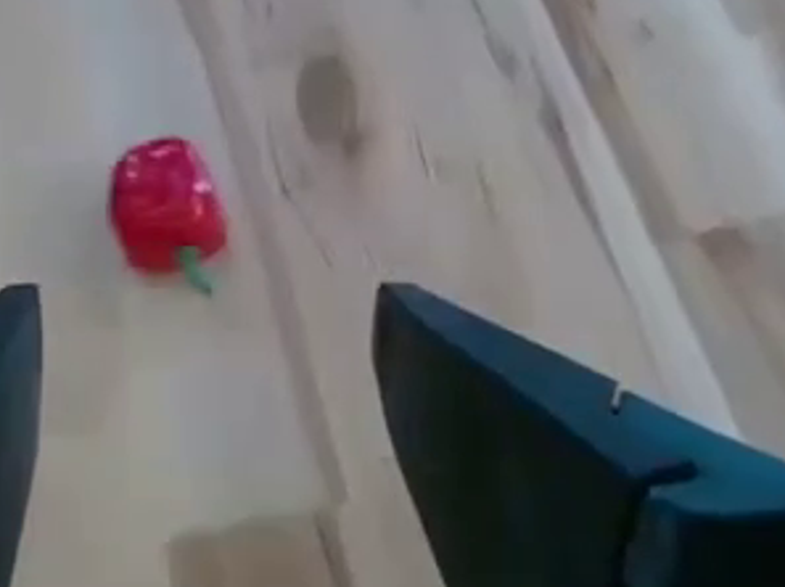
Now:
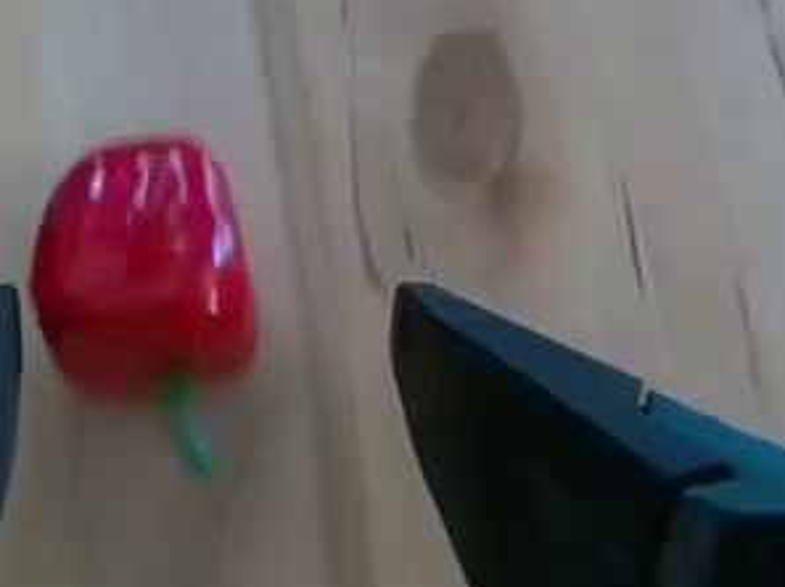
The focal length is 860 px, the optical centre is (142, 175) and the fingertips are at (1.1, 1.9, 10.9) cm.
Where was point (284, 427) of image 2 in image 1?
[249, 274]
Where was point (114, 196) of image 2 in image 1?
[143, 172]
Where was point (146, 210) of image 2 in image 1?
[160, 176]
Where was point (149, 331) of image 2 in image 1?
[171, 233]
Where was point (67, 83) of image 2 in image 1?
[103, 114]
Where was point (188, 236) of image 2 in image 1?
[183, 184]
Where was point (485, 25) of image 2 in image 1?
[332, 50]
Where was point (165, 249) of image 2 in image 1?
[173, 192]
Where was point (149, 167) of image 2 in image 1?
[159, 155]
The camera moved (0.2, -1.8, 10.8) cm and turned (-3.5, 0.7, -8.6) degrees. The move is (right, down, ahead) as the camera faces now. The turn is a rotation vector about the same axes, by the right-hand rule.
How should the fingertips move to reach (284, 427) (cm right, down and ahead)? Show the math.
In image 1: (249, 274)
Lens distortion: small
With the camera's turn undone = (249, 274) rotated by (3.5, -0.7, 8.6) degrees = (226, 235)
Parallax in y = 235 - 427 = -192 px
Pixels from centre = 235 - 175 = 60 px
Depth = (focal length · move down - pixels from centre · move ahead) / parallax = (860 · (-1.8) - 60 · 10.8) / (-192) = (-1548 - 648) / (-192) = -2196 / (-192) = 11.4 cm
Right of the camera = (x - centre x) · depth / focal length = (284 - 142) · 11.4 / 860 = 1.9 cm
Down from the camera = (y - centre y) · depth / focal length = (427 - 175) · 11.4 / 860 = 3.3 cm
From the fingertips = (right, down, depth) - fingertips = (1.9, 3.3, 11.4) - (1.1, 1.9, 10.9) = (0.8, 1.4, 0.5) cm
Would closing now pinch that exact spot? maybe
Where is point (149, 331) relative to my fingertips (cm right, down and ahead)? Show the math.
In image 1: (171, 233)
Lens distortion: small
With the camera's turn undone = (171, 233) rotated by (3.5, -0.7, 8.6) degrees = (155, 183)
Parallax in y = 183 - 331 = -148 px
Pixels from centre = 183 - 175 = 8 px
Depth = (focal length · move down - pixels from centre · move ahead) / parallax = (860 · (-1.8) - 8 · 10.8) / (-148) = (-1548 - 86.4) / (-148) = -1634.4 / (-148) = 11.0 cm
Right of the camera = (x - centre x) · depth / focal length = (149 - 142) · 11.0 / 860 = 0.1 cm
Down from the camera = (y - centre y) · depth / focal length = (331 - 175) · 11.0 / 860 = 2.0 cm
From the fingertips = (right, down, depth) - fingertips = (0.1, 2.0, 11.0) - (1.1, 1.9, 10.9) = (-1.0, 0.1, 0.1) cm
Would closing now pinch that exact spot? yes
